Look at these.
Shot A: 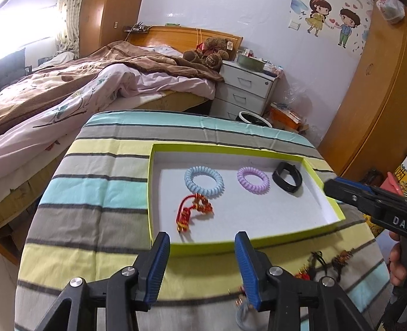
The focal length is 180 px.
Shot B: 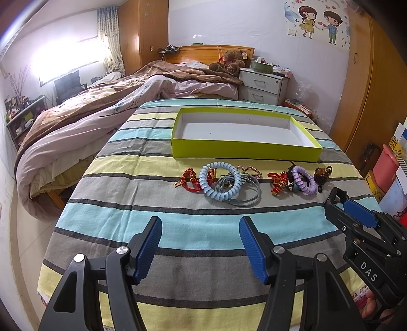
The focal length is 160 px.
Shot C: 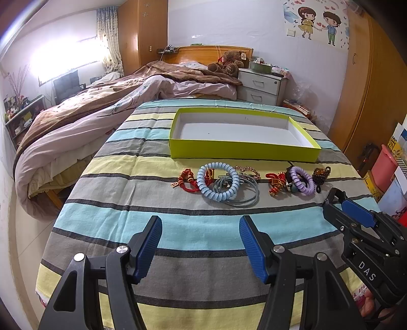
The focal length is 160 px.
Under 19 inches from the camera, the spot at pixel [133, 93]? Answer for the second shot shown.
no
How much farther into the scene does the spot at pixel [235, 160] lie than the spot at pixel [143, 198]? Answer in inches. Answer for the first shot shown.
The front-to-back separation from the spot at pixel [143, 198] back to the spot at pixel [235, 160] is 3.2 inches.
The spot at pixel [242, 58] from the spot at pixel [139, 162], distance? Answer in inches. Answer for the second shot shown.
The direct distance between the spot at pixel [242, 58] and the spot at pixel [139, 162] works out to 64.6 inches.
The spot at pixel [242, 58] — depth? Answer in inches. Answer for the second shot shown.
The estimated depth of the spot at pixel [242, 58] from the camera is 48.1 inches.
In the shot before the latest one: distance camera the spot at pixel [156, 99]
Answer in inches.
Judging by eye, the spot at pixel [156, 99] is 30.6 inches from the camera.
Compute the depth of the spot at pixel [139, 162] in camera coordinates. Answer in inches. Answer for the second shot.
The distance between the lens and the spot at pixel [139, 162] is 9.1 inches.
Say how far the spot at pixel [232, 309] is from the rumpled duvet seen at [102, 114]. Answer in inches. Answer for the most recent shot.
From the spot at pixel [232, 309] to the rumpled duvet seen at [102, 114] it is 29.0 inches.
